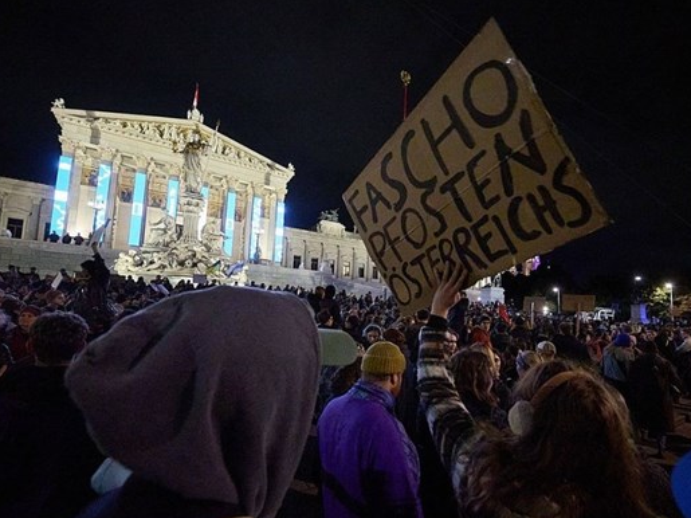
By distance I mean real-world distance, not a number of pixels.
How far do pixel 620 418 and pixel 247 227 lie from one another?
47.8 metres

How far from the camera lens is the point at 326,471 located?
2.46 meters

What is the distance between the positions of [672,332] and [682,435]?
35.1 feet

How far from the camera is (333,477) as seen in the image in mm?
2400

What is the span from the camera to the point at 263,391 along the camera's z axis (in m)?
0.88

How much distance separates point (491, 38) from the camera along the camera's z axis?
214 centimetres

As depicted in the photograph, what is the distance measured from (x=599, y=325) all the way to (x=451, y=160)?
72.9 feet

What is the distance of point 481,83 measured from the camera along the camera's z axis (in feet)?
7.32

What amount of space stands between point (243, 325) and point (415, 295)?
191 cm

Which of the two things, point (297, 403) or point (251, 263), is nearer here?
point (297, 403)

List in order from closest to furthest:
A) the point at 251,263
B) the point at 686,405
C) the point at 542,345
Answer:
the point at 542,345 → the point at 686,405 → the point at 251,263

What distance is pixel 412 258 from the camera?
2721 millimetres

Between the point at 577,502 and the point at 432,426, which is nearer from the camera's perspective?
the point at 577,502

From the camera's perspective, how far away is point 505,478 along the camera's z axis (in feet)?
4.18

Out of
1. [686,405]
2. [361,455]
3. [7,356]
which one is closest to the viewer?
[361,455]

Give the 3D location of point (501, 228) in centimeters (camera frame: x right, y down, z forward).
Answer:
(81, -16, 225)

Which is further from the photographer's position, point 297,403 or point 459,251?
point 459,251

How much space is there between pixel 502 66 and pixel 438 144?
536 millimetres

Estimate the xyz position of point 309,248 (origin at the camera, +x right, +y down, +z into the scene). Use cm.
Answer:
(-462, -134, 5986)

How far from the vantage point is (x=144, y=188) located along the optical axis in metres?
40.9

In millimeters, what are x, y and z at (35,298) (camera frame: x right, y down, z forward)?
(-6419, 827, 9846)

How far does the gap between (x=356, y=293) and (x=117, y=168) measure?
23.1 m

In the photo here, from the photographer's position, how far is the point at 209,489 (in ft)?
2.66
